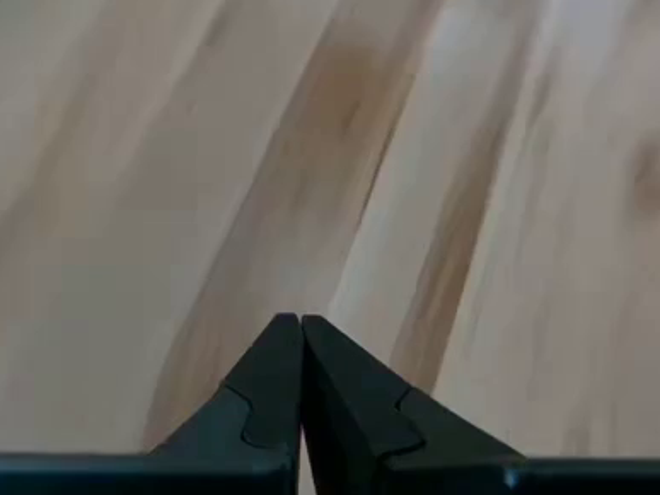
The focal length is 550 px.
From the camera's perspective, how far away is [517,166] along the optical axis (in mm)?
244

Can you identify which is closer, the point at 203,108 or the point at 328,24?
the point at 203,108

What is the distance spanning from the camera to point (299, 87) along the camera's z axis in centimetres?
23.2

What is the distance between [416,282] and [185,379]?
0.092m

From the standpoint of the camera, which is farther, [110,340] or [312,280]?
[312,280]

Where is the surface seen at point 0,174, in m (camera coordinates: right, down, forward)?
(-0.121, -0.027, 0.188)

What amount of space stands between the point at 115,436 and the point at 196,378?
32 mm

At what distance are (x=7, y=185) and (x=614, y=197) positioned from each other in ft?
0.801

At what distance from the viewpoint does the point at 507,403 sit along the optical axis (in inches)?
8.06

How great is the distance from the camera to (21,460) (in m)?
0.032

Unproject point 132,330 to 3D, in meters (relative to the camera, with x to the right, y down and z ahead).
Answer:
(-0.068, 0.028, 0.181)

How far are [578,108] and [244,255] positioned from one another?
0.551ft

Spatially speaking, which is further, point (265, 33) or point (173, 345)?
point (265, 33)

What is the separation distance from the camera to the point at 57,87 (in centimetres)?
20.5

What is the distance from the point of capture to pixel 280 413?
66 mm

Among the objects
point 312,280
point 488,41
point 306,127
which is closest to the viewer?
point 312,280

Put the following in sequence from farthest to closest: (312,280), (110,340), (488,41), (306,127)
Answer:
(488,41) > (306,127) > (312,280) > (110,340)

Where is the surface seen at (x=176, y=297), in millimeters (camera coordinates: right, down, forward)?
(-54, 18, 189)

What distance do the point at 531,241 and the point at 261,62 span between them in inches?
5.21

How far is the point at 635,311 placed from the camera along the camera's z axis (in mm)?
232

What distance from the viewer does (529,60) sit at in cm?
26.7

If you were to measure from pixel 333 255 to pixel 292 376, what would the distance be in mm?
133

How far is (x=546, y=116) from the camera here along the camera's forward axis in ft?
0.844
